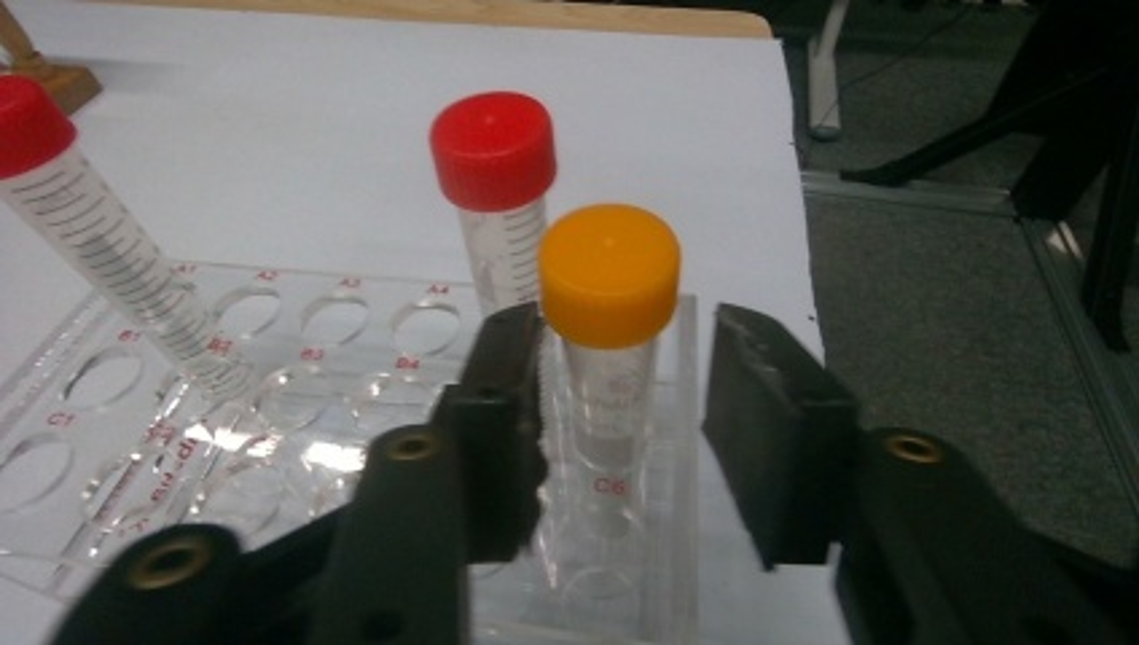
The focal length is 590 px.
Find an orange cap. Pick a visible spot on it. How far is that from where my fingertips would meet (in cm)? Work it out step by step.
Where the fingertips would meet: pixel (614, 356), depth ≈ 11.2 cm
Orange cap: pixel (611, 248), depth ≈ 8.3 cm
Forward = object depth - fingertip depth = 8.3 - 11.2 = -2.9 cm
Right of the fingertips ≈ -0.3 cm
Down from the fingertips ≈ -1.7 cm
Straight-line distance = √(forward² + right² + down²) = √((-2.9)² + (-0.3)² + (-1.7)²) = 3.4 cm
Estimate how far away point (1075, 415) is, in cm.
90.0
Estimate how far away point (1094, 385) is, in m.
0.93
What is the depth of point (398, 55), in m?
0.39
